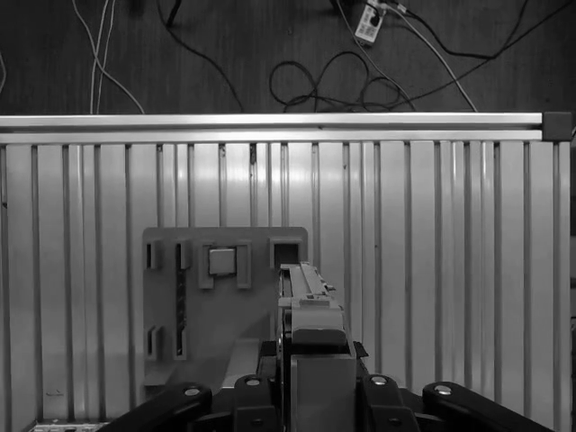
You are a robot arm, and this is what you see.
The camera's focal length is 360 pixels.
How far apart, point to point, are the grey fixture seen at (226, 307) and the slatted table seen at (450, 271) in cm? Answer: Straight line: 29.5cm.
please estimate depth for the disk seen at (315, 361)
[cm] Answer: Roughly 11.2cm from the viewpoint.
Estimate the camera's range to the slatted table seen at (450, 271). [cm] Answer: Close to 46.6cm.
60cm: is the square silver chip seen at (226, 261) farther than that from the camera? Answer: no
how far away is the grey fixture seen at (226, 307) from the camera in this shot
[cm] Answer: I'd say 45.1cm.
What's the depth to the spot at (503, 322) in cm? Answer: It's roughly 46.9cm from the lens.
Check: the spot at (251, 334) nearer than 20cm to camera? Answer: no
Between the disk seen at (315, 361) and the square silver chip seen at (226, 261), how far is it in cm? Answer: ~34.2cm
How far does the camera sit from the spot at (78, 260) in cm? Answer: About 45.5cm.
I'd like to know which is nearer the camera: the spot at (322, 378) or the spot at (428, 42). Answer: The spot at (322, 378) is the nearer one.
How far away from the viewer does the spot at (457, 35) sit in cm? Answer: The camera is 132.5cm from the spot at (457, 35).
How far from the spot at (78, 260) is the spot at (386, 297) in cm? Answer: It comes to 40.0cm.
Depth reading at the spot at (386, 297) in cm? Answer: About 46.5cm.
